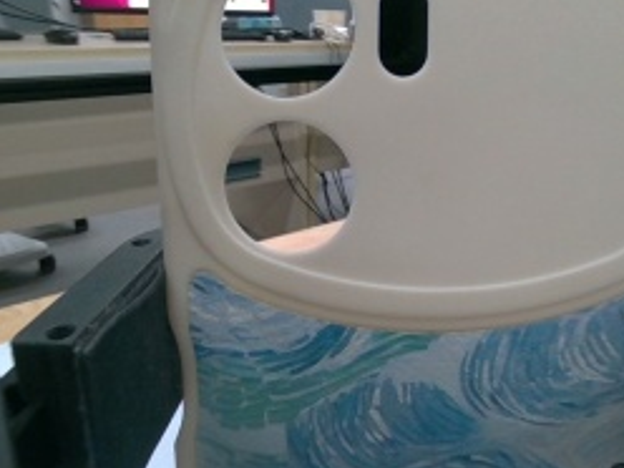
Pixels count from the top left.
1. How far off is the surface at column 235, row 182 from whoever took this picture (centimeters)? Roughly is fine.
That's 171 cm.
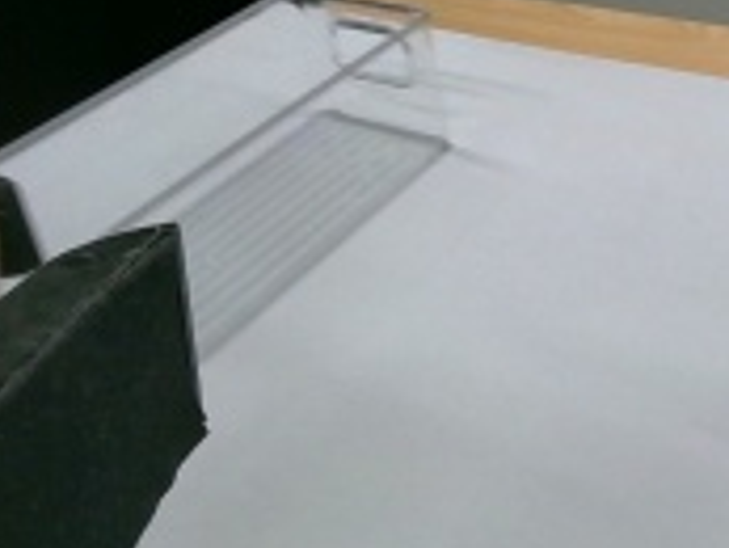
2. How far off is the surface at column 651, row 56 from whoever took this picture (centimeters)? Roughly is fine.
That's 53 cm.
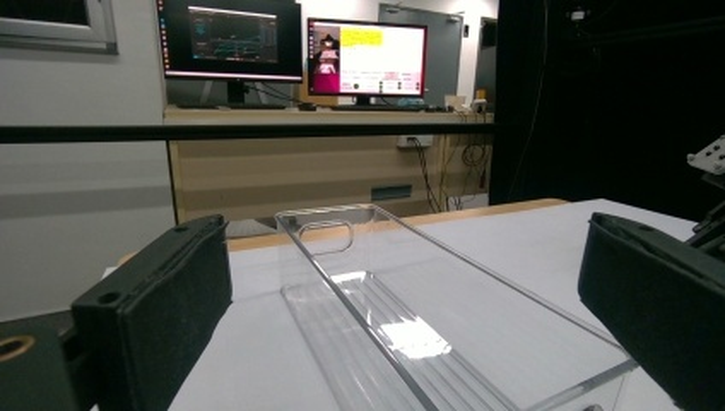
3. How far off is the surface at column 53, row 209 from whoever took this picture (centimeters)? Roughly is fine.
That's 118 cm.
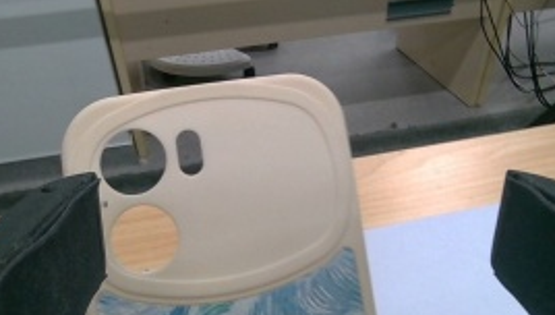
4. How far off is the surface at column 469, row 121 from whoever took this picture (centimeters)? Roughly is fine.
That's 162 cm.
